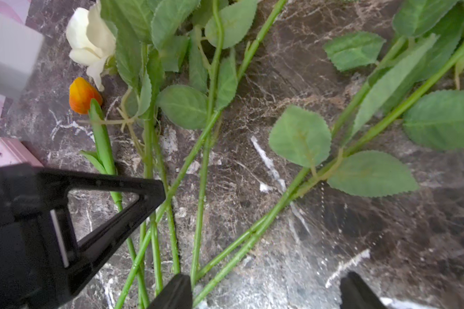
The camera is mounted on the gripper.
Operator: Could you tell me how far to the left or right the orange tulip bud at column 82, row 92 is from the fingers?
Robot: 8.7 inches to the left.
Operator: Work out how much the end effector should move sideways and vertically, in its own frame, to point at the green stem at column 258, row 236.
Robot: 0.1 inches to the left, 1.9 inches down.
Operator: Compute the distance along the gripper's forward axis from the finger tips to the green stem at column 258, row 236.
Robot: 2.9 inches.
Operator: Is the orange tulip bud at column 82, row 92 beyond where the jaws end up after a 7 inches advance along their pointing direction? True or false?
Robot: True.
